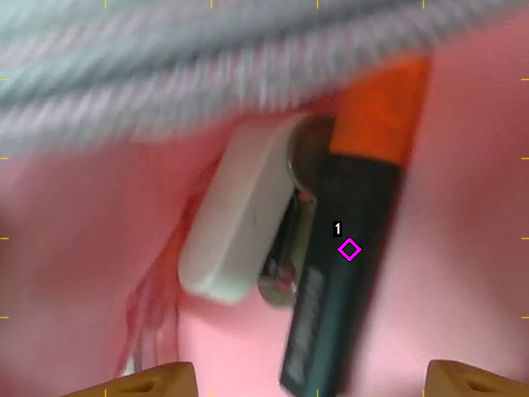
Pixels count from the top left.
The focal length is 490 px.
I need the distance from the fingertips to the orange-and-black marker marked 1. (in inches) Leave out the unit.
1.9

